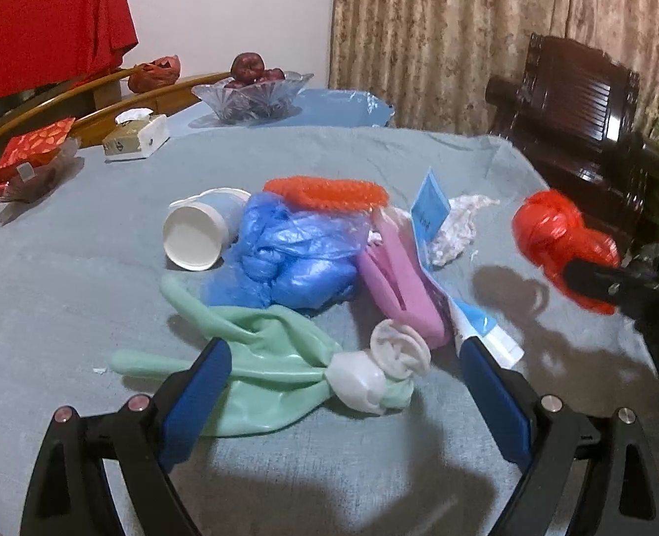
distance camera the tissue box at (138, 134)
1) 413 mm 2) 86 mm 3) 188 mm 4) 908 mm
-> 1) 413 mm
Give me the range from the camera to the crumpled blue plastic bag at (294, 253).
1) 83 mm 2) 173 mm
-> 2) 173 mm
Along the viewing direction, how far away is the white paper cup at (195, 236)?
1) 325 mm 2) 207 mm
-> 2) 207 mm
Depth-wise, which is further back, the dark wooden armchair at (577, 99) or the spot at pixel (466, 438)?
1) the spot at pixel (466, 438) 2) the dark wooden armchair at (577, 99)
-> 2) the dark wooden armchair at (577, 99)
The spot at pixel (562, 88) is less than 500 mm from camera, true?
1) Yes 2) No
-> 2) No
